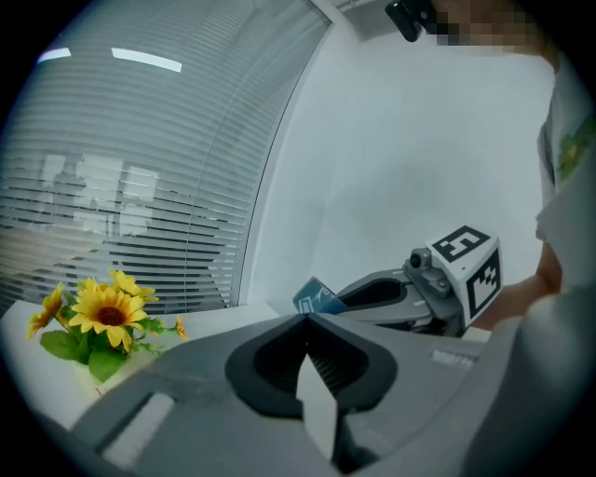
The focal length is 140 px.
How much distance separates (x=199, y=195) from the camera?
29.7cm

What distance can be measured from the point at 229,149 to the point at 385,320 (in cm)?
45.1

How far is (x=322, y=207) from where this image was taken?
55.8 cm

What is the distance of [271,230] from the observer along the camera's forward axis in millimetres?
424

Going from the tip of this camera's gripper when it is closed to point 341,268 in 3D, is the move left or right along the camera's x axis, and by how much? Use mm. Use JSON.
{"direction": "right", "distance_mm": 154}

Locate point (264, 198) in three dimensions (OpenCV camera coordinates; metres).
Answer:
(-0.103, -0.115, 0.384)

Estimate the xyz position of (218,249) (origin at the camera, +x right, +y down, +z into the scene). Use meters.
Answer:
(-0.230, 0.028, 0.363)

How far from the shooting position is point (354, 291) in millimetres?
156

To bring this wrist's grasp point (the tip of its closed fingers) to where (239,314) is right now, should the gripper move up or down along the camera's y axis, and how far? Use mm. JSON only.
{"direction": "down", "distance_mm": 161}

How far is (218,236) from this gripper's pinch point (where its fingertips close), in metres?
0.34

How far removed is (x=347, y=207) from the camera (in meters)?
0.53

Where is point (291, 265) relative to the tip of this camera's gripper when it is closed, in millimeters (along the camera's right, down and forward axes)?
(-42, 47, 405)

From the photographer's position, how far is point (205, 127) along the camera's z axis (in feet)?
0.82

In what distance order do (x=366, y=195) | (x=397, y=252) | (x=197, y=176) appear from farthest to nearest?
(x=366, y=195) → (x=397, y=252) → (x=197, y=176)

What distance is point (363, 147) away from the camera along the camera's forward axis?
1.608 feet

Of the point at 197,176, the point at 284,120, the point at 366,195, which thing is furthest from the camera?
the point at 366,195

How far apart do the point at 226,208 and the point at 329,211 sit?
0.39m

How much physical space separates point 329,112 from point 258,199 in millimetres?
471

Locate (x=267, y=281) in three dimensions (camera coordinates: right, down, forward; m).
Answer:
(-0.109, 0.145, 0.458)

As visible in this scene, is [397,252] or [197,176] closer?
[197,176]

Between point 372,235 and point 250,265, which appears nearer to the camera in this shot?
point 250,265

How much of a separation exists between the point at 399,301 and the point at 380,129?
66.1 cm

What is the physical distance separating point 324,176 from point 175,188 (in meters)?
0.49

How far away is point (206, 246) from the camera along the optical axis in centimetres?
33.9

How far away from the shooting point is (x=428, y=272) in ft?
0.41

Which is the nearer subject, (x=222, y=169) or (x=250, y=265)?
(x=222, y=169)

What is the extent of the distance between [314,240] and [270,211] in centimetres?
23.7
